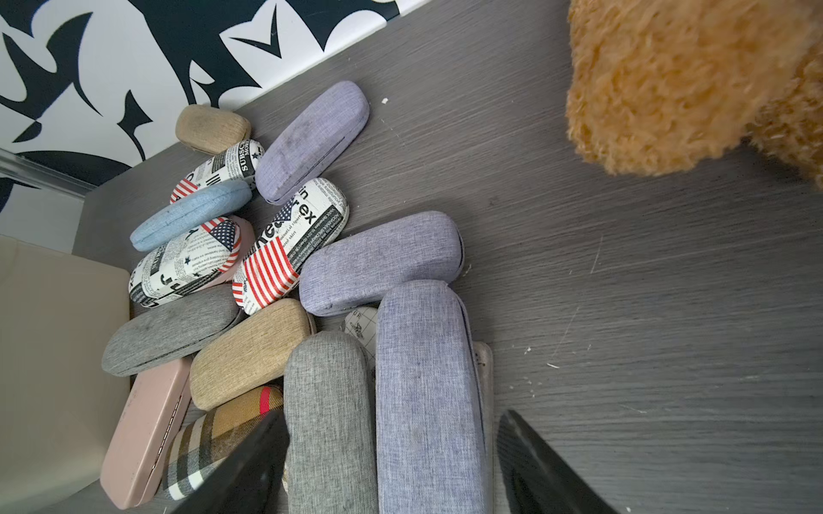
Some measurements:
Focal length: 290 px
If the left and right halves of the photo were swapped, would the teddy bear located at (695,76) end up in the right half?

no

Suppose a hand presses on the camera-view right side of the teddy bear located at (695,76) and shoves it sideways; will the teddy bear located at (695,76) go toward the gripper or away from the gripper?

toward the gripper

